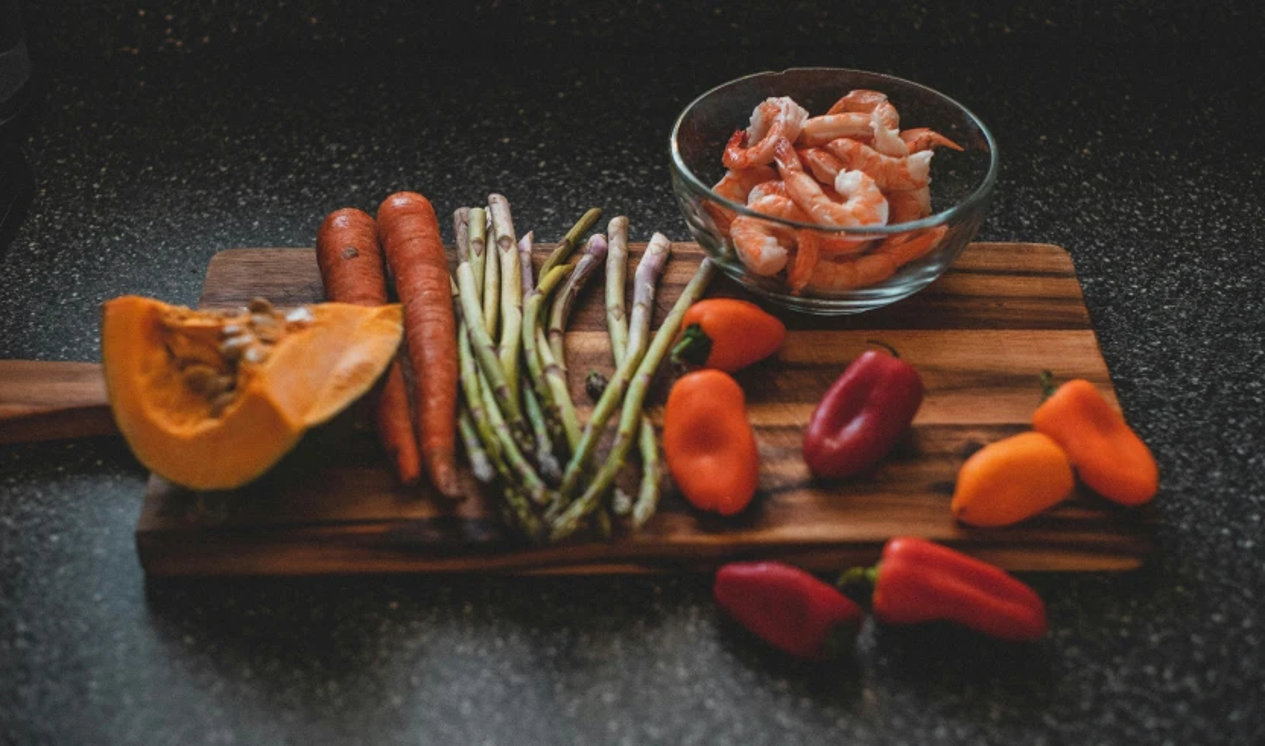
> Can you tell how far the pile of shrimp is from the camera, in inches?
35.6 inches
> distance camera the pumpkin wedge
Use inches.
31.3 inches
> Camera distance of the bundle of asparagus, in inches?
34.1 inches
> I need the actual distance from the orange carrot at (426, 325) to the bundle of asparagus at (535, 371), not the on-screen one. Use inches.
2.4 inches
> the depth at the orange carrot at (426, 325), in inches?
34.7 inches
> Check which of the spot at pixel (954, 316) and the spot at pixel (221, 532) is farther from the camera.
the spot at pixel (954, 316)
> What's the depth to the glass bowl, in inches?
34.6 inches
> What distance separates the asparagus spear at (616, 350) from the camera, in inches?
35.0 inches
